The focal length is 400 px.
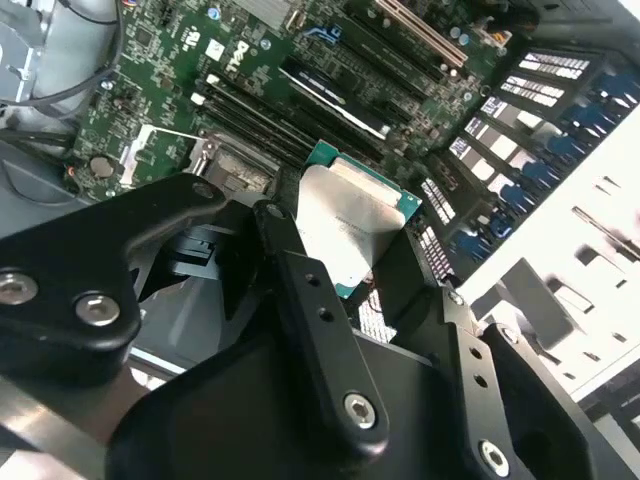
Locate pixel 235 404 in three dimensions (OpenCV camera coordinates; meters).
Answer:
(-0.013, 0.026, 0.062)

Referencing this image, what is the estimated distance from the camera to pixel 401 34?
0.31 metres

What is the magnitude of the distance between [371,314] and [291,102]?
20.6 cm

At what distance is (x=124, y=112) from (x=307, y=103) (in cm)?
16.1

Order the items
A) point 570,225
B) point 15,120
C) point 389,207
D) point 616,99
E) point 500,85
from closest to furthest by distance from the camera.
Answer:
point 389,207 < point 616,99 < point 500,85 < point 15,120 < point 570,225

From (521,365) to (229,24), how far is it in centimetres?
32.0

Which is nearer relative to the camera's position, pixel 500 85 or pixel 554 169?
pixel 554 169

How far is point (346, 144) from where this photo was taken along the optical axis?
359mm

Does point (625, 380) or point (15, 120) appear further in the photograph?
point (625, 380)

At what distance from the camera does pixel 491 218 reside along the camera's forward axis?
0.886ft

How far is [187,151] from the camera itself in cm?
36.5

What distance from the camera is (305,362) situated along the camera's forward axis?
2.67 inches

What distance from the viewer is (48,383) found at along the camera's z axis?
5.7 centimetres

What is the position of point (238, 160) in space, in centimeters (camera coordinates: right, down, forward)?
(-7.4, -7.2, 36.5)

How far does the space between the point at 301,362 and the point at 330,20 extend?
0.31 m

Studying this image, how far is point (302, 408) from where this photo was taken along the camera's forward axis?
0.215ft

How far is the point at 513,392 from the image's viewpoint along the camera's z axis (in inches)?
3.94

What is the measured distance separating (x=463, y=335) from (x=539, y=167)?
191 millimetres

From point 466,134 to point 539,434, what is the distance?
0.29 meters

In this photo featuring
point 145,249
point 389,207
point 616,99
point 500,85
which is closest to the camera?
point 145,249

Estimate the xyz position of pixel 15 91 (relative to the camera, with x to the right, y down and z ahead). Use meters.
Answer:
(-0.202, -0.098, 0.261)

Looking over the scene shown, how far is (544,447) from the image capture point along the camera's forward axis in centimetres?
8.8

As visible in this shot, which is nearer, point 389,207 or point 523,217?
point 389,207
